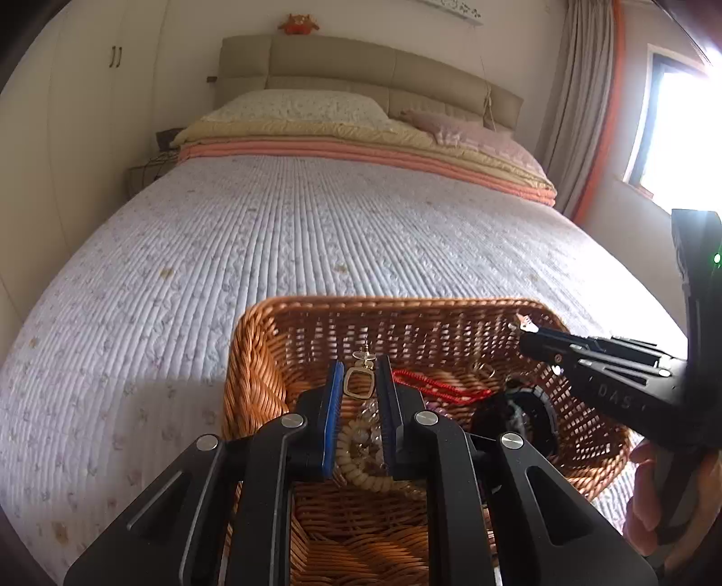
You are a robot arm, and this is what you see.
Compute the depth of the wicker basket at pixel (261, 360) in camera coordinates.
16.2 cm.
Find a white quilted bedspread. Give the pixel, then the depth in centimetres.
(293, 234), 39.4 cm
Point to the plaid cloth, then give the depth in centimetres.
I can't spot any plaid cloth.
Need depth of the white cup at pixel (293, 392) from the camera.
I don't see a white cup.
